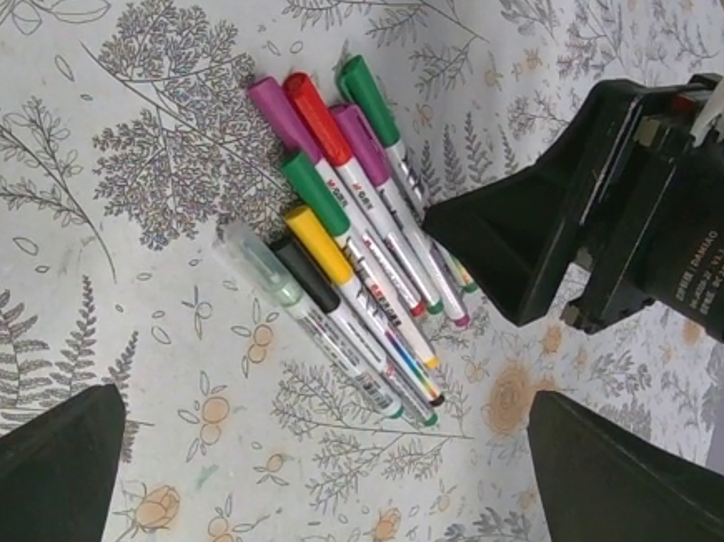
distance camera the spot at (711, 343)
Use cm. That's 66.8 cm.
How far is the spot at (180, 281) from me, looking through this camera? Use cm. About 27.1 cm.
The spot at (225, 453) — depth? Use cm. Depth: 29.2 cm.
Let me check the distance from the spot at (473, 313) to the spot at (333, 192). Use cm. Best guess: 13.3 cm.
Distance from the spot at (180, 281) to the spot at (114, 52)? Use cm. About 8.4 cm, straight-line.
What's the distance to the spot at (328, 173) from the camera position? Use cm. It's 30.7 cm away.
